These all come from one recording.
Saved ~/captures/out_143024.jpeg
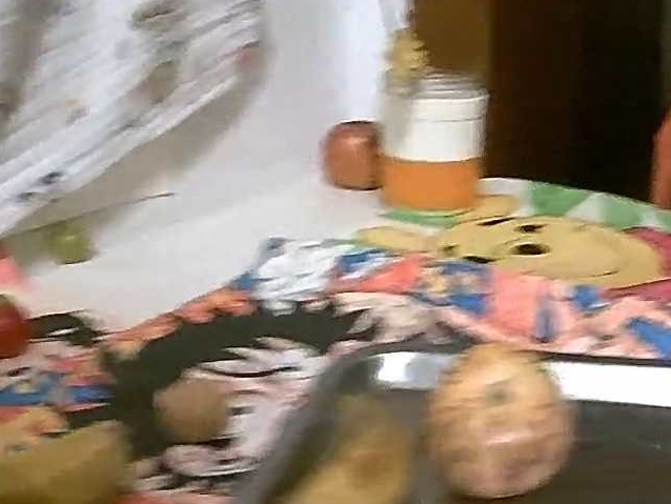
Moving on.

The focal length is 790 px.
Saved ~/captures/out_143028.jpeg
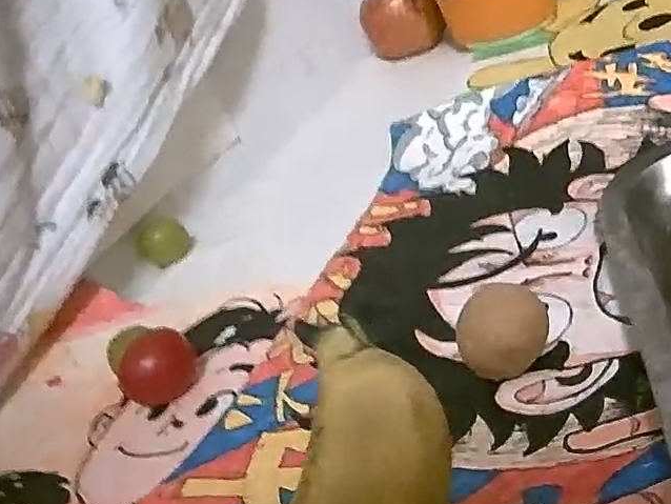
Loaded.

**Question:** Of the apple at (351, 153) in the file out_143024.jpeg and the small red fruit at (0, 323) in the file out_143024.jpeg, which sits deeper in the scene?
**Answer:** It would be the apple.

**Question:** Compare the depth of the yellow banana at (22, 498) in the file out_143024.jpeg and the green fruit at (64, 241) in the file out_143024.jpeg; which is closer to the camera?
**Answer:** It's the yellow banana.

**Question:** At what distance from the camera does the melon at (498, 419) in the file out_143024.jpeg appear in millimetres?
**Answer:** The depth is 256 millimetres.

